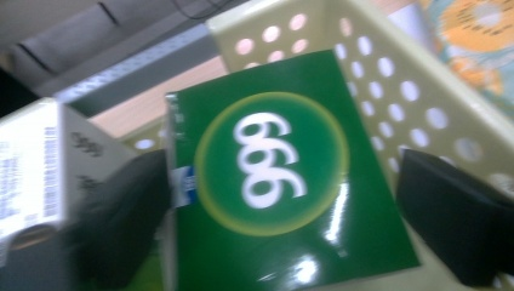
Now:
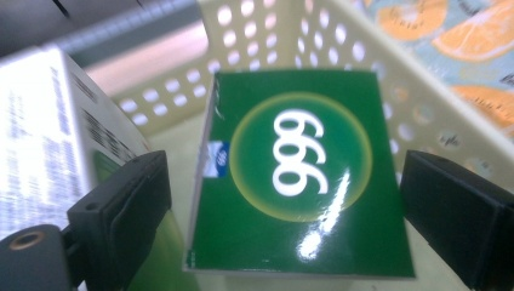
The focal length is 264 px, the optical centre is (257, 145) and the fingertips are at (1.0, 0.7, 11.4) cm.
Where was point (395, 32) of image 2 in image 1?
[464, 39]
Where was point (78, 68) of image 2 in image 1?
[75, 116]
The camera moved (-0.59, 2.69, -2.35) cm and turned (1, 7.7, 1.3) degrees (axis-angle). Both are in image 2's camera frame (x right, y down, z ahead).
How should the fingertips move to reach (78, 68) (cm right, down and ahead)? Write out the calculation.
Same point in image 1: (75, 116)
Lens distortion: small
Without the rotation = (75, 116) rotated by (-1, -7.7, -1.3) degrees = (17, 123)
Disparity in x = 17 − 78 = -61 px
Pixels from centre = 17 − 257 = -240 px
Depth = (focal length × move right − pixels from centre × move ahead) ÷ disparity = (264 × (-0.59) − (-240) × (-2.35)) ÷ (-61) = (-155.76 − 564) ÷ (-61) = -719.76 ÷ (-61) = 11.8 cm
Right of the camera = (x − centre x) × depth ÷ focal length = (78 − 257) × 11.8 ÷ 264 = -8.0 cm
Down from the camera = (y − centre y) × depth ÷ focal length = (68 − 145) × 11.8 ÷ 264 = -3.4 cm
Offset = (right, down, depth) − fingertips = (-8.0, -3.4, 11.8) − (1.0, 0.7, 11.4) = (-9.0, -4.1, 0.4) cm
Between the fingers? no
